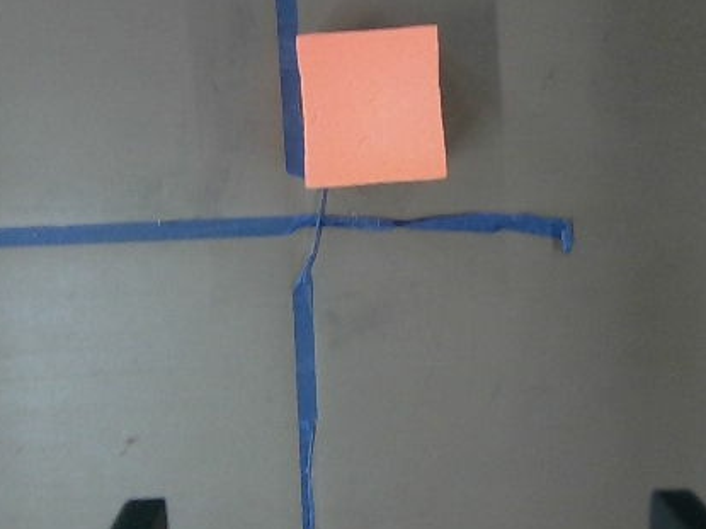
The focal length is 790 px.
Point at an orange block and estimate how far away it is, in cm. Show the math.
Pixel: (370, 82)
Opposite edges: (365, 31), (376, 182)
Span in the image = sqrt((376 - 365)^2 + (182 - 31)^2) = 151 px
Physical span ≈ 6.1 cm
Distance = focal length * physical span / span in the image = 790 * 6.1 / 151 = 31.9 cm
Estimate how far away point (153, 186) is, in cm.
39.1
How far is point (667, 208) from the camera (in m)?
0.389
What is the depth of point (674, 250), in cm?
39.2
